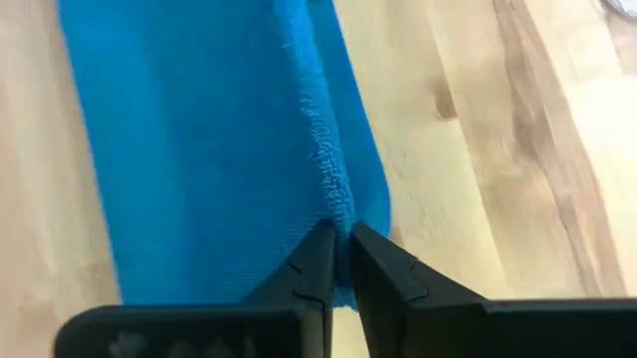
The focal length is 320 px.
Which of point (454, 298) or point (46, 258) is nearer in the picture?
point (454, 298)

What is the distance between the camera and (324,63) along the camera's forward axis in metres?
0.160

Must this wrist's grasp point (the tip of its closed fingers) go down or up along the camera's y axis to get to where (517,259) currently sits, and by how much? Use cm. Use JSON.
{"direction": "down", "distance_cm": 2.3}

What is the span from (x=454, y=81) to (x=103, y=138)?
0.180m

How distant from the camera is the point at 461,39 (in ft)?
0.549

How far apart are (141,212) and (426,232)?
141mm

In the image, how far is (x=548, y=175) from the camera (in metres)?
0.164

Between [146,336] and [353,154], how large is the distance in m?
0.126

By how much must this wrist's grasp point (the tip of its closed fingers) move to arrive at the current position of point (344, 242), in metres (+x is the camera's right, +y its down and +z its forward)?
(-0.002, 0.001, -0.011)

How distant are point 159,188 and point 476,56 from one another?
174 mm

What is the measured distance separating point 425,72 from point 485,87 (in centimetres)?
3.2

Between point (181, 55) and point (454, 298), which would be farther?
point (181, 55)

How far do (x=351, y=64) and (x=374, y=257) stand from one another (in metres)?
0.114

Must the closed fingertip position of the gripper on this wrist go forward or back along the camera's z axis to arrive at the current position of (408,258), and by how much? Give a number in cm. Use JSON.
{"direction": "back", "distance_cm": 3.1}

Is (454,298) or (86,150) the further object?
(86,150)

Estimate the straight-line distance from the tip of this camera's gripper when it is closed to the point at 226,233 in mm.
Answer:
70

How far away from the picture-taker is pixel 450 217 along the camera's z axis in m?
0.164

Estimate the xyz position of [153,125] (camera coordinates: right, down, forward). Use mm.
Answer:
(-81, -26, 160)

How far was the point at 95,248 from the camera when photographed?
6.37 inches

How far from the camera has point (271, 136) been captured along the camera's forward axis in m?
0.149

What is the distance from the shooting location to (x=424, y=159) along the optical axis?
0.165 meters

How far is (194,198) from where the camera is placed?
15.7cm

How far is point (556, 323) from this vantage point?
3.6 cm

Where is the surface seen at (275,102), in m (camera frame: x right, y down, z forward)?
(-0.020, -0.035, 0.150)

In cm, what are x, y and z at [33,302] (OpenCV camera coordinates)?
(-14.2, 6.2, 16.0)
